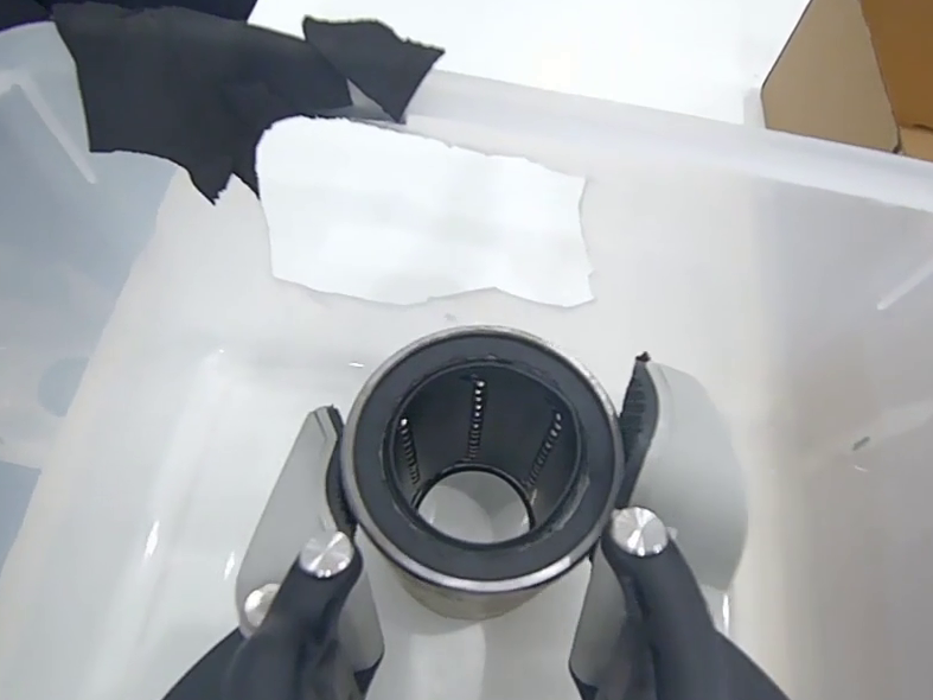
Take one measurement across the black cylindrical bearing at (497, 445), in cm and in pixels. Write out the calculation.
Real size ≈ 5.2 cm
Opposite edges: (386, 557), (577, 366)
Size in pixels = √((577 - 386)² + (557 - 366)²) = 270 px
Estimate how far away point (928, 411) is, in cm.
10.7
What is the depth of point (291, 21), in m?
0.244
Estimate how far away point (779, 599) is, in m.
0.158
